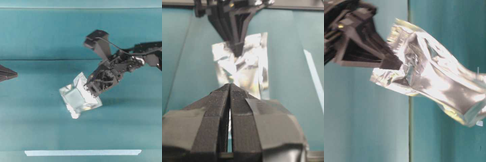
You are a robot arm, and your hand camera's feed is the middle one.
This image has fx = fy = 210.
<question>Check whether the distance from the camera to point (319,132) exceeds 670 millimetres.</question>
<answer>no</answer>
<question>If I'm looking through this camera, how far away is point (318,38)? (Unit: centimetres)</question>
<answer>59.4 centimetres</answer>
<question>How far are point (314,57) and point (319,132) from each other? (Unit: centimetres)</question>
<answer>21.3 centimetres</answer>
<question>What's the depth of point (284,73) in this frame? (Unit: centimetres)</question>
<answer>49.1 centimetres</answer>
